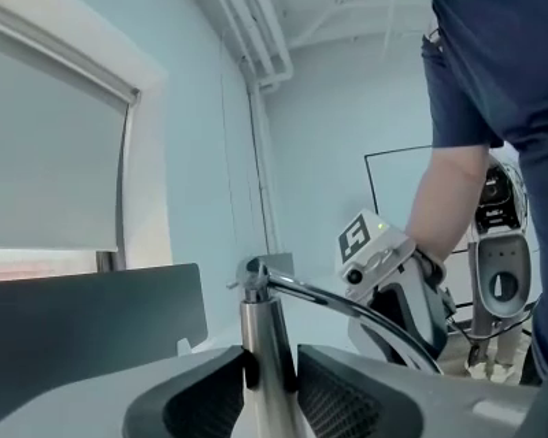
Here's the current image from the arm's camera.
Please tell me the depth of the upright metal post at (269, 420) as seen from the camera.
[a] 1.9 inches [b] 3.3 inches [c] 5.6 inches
[b] 3.3 inches
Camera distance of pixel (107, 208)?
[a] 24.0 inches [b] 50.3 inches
[a] 24.0 inches
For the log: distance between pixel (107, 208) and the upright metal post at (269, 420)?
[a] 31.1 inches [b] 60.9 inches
[a] 31.1 inches
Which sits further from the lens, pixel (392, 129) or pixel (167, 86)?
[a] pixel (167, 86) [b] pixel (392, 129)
[b] pixel (392, 129)
